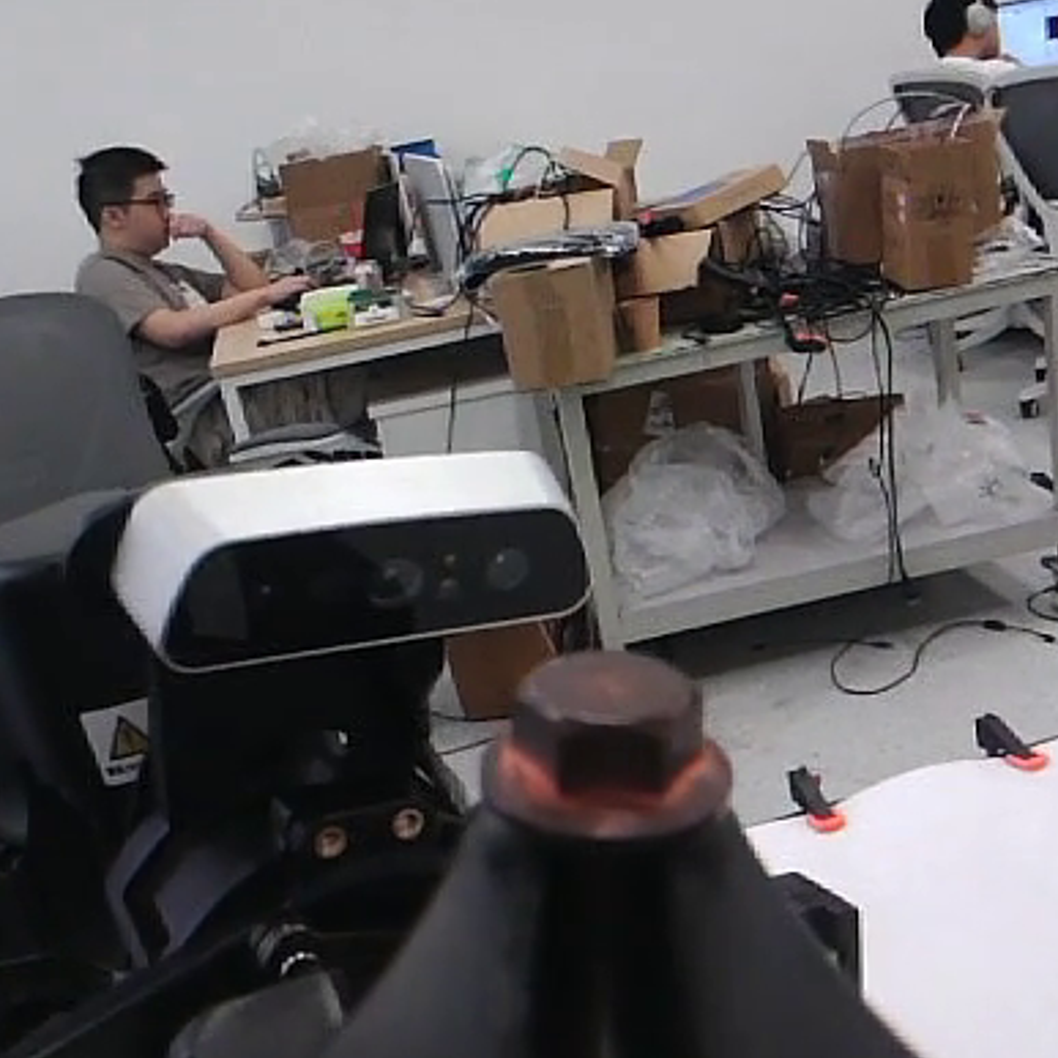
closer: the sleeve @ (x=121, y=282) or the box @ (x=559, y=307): box
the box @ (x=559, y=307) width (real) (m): 0.18
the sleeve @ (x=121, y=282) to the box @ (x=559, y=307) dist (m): 1.68
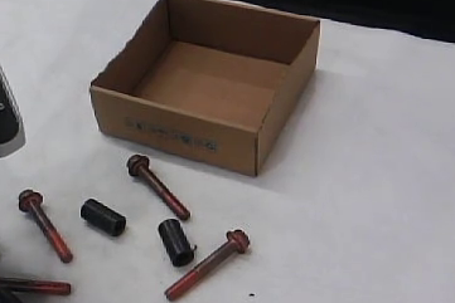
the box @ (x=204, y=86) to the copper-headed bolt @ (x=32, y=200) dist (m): 0.19
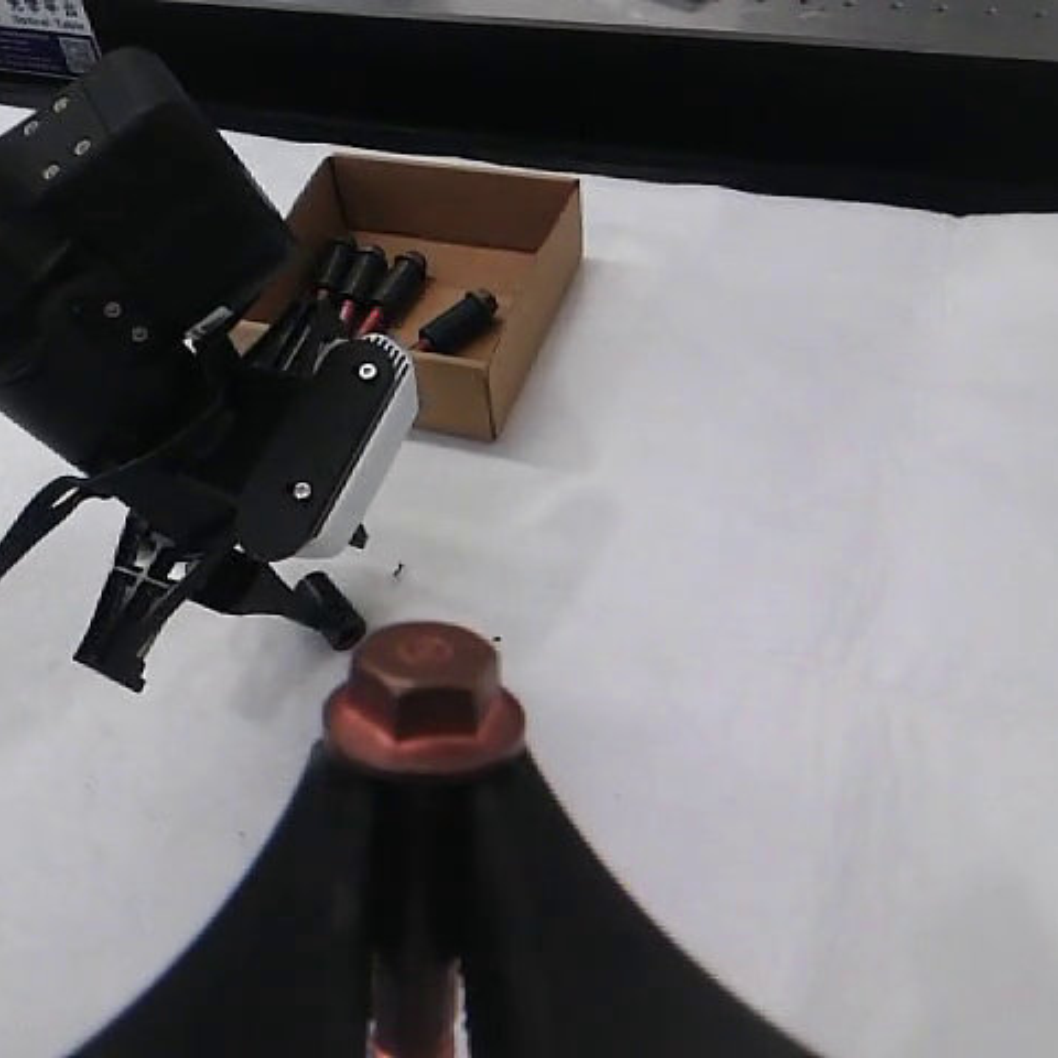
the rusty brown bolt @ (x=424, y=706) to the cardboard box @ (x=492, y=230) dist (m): 0.53
